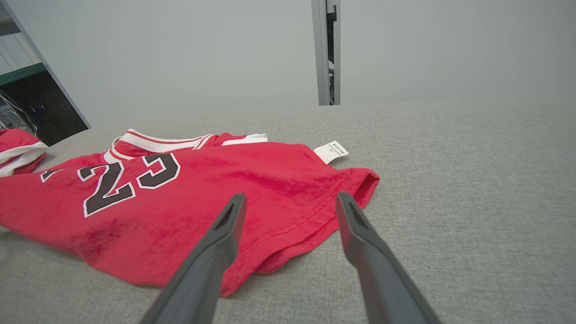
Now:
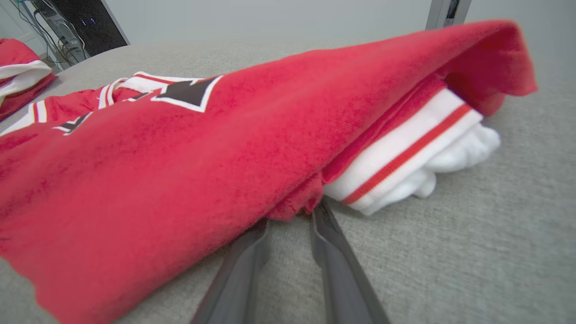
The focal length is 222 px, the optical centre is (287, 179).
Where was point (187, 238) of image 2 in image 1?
[188, 191]
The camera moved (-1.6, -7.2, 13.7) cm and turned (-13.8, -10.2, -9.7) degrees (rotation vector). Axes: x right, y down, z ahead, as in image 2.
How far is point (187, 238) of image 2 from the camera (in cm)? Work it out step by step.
In image 1: (188, 191)
Lens distortion: small
With the camera's turn undone = (188, 191) rotated by (13.8, 10.2, 9.7) degrees = (234, 125)
Shift in y = 125 - 238 = -113 px
Pixels from centre = 125 - 179 = -54 px
Depth = (focal length · move down - pixels from centre · move ahead) / shift = (222 · (-7.2) - (-54) · 13.7) / (-113) = (-1598.4 - (-739.8)) / (-113) = -858.6 / (-113) = 7.6 cm
